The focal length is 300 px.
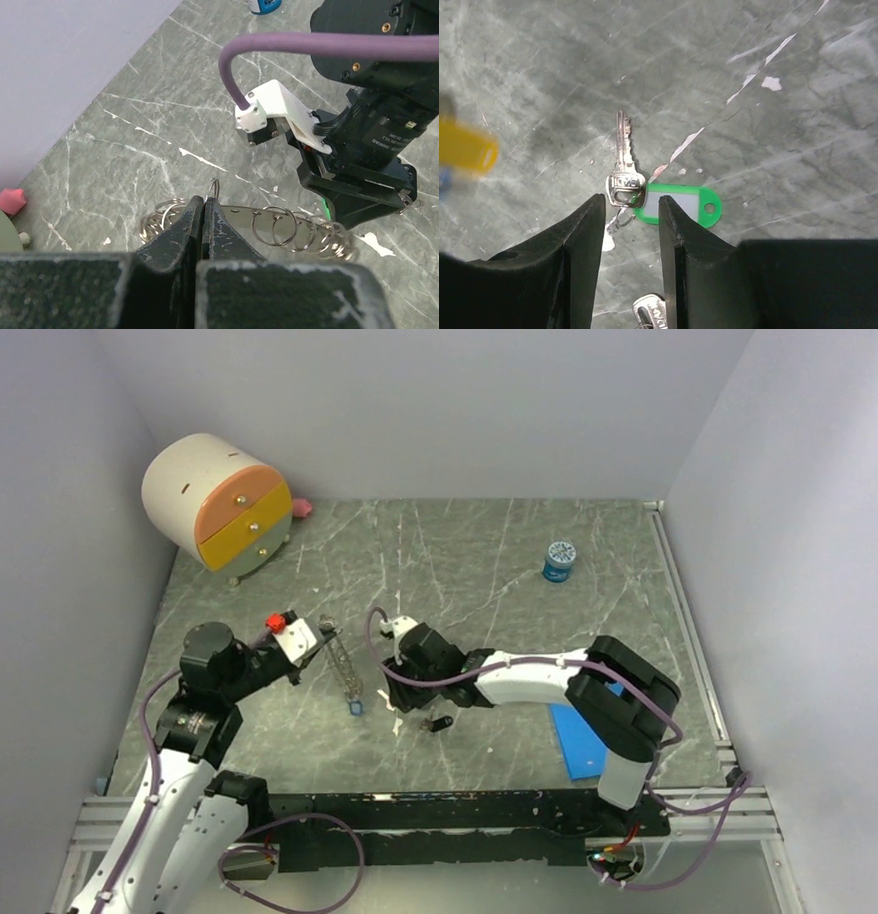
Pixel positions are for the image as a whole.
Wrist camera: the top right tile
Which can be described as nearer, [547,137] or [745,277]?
[745,277]

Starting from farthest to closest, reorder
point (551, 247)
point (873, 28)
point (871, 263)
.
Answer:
1. point (873, 28)
2. point (551, 247)
3. point (871, 263)

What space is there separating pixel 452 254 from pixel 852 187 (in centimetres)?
25.6

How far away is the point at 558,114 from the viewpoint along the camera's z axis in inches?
6.69

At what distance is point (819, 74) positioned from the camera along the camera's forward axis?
13.7 centimetres

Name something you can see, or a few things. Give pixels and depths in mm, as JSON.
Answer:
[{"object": "green-tagged key", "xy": [624, 157], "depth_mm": 165}]

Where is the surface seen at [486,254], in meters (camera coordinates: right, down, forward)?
(-0.119, 0.063, 0.199)

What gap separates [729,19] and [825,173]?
3.38 inches

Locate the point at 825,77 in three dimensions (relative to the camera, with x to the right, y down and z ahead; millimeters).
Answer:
(75, -39, 137)

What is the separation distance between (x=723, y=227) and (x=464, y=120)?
0.174 m

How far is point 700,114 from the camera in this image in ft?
0.499

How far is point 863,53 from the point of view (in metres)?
0.133

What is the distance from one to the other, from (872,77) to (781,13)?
0.159ft

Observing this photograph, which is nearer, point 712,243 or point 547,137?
point 712,243

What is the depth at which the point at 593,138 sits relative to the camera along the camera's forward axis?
0.549 feet

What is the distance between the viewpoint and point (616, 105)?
16.1 centimetres

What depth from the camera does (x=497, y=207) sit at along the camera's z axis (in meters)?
0.191

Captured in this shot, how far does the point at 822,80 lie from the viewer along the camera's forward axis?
138mm
